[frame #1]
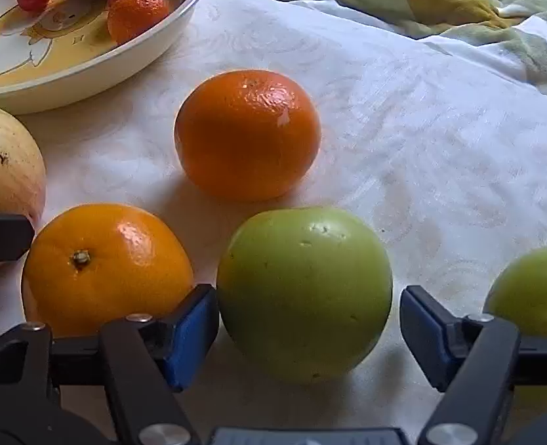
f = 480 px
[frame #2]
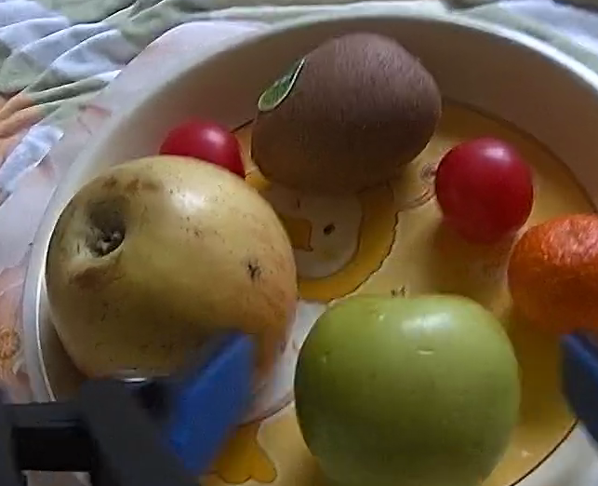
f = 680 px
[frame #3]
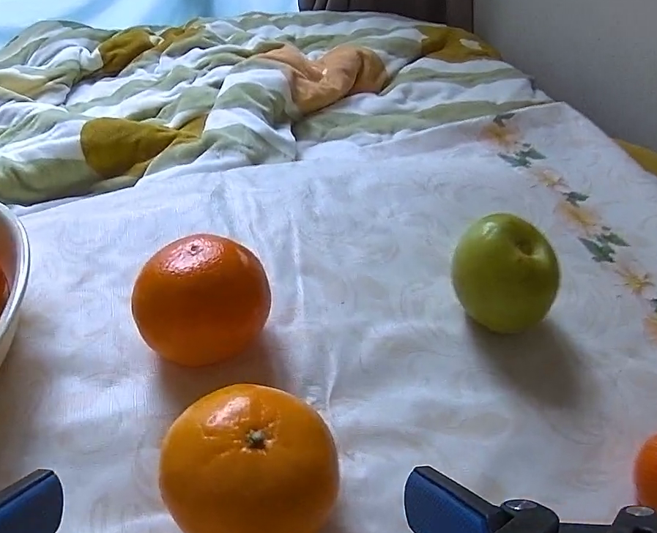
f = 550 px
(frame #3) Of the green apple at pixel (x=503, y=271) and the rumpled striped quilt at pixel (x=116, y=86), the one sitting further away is the rumpled striped quilt.
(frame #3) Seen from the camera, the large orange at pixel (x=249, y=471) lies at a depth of 13.9 centimeters.
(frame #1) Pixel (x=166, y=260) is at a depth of 14.1 centimeters.
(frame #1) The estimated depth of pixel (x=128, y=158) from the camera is 21.5 centimeters.
